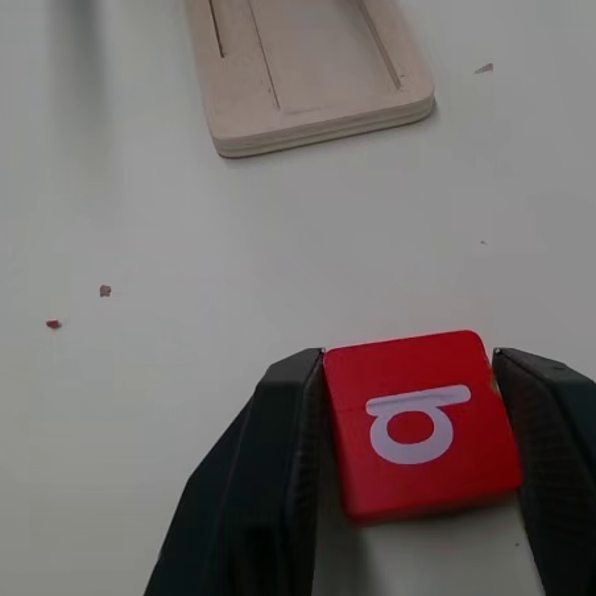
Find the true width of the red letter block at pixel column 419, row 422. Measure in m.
Something like 0.030 m.

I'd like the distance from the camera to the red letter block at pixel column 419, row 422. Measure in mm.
It's about 89 mm away.

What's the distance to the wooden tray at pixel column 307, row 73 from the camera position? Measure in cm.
It's roughly 14.5 cm from the lens.

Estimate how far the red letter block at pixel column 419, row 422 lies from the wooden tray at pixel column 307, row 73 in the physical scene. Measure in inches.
It's about 4.2 in.

